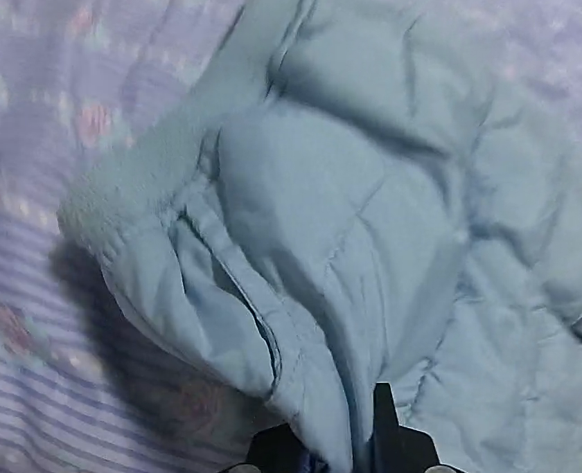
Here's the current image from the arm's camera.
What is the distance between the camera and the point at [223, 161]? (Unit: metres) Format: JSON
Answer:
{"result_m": 0.131}
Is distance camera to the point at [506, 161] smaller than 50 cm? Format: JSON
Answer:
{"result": true}
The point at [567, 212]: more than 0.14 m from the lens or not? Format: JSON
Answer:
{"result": true}
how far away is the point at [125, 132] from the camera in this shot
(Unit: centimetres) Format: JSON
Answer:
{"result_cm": 17.1}
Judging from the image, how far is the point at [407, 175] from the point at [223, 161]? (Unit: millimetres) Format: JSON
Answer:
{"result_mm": 70}
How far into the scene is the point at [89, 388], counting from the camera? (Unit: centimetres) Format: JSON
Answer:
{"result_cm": 13.6}
